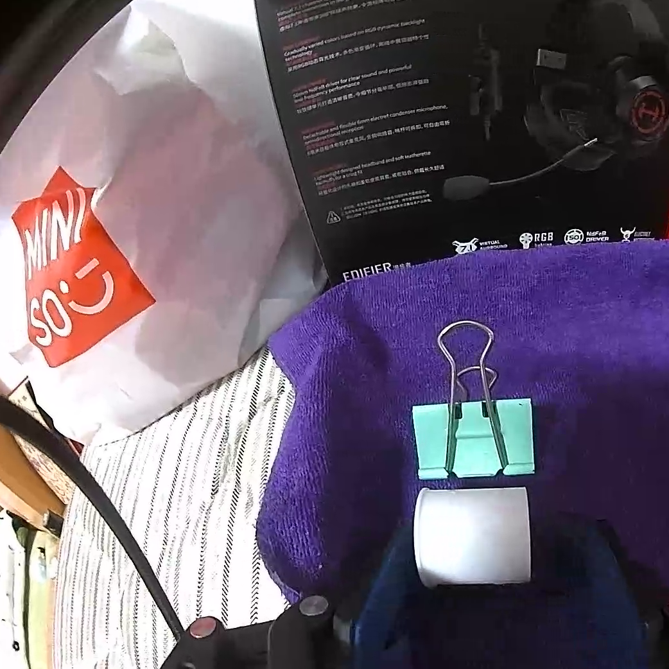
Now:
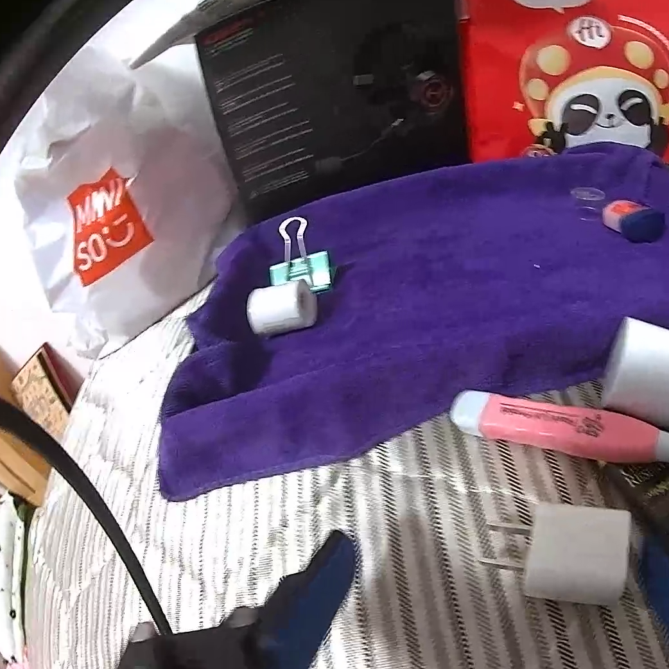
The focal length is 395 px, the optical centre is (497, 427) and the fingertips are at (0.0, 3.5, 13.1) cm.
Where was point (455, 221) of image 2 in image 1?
out of view
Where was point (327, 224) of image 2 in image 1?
[486, 307]
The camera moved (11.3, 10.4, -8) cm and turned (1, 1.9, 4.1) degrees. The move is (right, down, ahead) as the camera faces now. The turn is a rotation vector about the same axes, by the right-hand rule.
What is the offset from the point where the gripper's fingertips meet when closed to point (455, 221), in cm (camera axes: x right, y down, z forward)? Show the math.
Same point in image 1: out of view, so can't triangulate
Estimated depth ≈ 26.0 cm
Right of the camera ≈ -3.1 cm
Down from the camera ≈ -15.1 cm
Offset = (right, down, depth) − fingertips = (-3.1, -15.1, 26.0) − (0.0, 3.5, 13.1) = (-3.1, -18.6, 12.9) cm
Between the fingers? no
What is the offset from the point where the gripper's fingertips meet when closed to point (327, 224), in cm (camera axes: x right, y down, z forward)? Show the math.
Same point in image 1: (486, 307)
Lens distortion: too large to triangulate
Estimated depth ≈ 25.1 cm
Right of the camera ≈ -12.9 cm
Down from the camera ≈ -15.5 cm
Offset = (right, down, depth) − fingertips = (-12.9, -15.5, 25.1) − (0.0, 3.5, 13.1) = (-12.9, -19.0, 12.0) cm
Between the fingers? no
